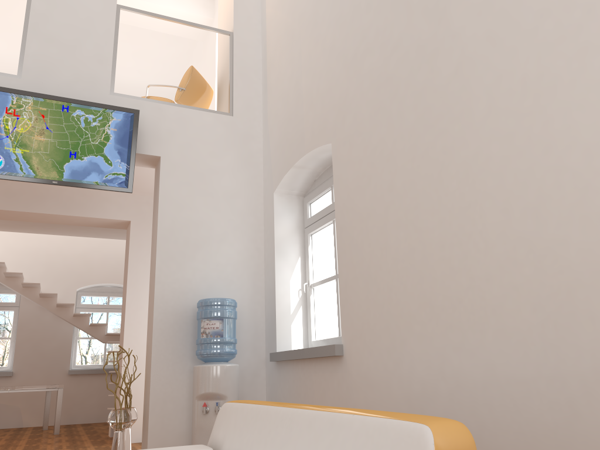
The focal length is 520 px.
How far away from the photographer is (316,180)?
5.31m

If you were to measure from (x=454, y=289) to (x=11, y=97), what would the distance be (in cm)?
416

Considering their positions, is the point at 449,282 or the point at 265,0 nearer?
the point at 449,282

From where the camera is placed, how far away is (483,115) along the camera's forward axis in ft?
8.84

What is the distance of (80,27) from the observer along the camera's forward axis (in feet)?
17.6

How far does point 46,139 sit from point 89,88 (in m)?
0.78

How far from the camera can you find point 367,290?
11.7 ft

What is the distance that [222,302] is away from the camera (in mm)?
4751

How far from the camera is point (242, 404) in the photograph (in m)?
2.84

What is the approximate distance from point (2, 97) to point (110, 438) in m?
4.97

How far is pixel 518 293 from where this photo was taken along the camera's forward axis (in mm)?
2390

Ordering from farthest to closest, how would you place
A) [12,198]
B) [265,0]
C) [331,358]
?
[12,198] → [265,0] → [331,358]

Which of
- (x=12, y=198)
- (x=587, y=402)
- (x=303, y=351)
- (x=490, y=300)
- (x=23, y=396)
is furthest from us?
(x=23, y=396)

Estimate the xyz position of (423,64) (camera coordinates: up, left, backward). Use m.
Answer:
(0.99, -0.76, -3.21)

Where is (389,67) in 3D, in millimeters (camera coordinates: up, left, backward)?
(1079, -617, -3563)

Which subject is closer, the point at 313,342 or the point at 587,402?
the point at 587,402

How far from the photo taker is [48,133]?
15.7ft

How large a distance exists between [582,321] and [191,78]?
4.79m

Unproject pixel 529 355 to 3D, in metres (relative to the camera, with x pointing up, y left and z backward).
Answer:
(-0.58, -1.02, -2.30)

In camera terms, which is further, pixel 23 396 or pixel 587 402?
pixel 23 396

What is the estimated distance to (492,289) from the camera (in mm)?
2536

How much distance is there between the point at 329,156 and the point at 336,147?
602 millimetres

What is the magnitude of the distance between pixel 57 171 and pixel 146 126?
1013 millimetres
